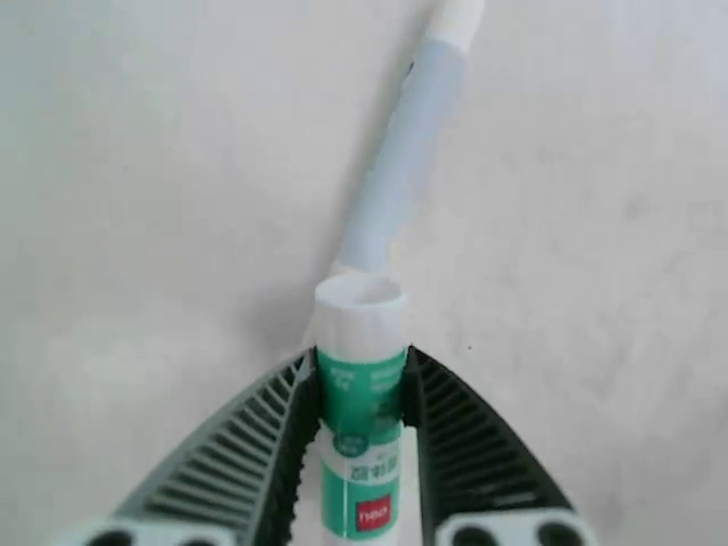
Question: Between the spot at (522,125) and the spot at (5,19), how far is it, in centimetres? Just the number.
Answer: 14.1

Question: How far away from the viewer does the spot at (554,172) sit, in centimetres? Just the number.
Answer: 13.8

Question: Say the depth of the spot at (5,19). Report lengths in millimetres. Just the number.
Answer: 136

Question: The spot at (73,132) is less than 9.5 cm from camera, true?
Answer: no

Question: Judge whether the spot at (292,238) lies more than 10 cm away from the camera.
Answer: yes

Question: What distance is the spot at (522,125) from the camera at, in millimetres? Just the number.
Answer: 136

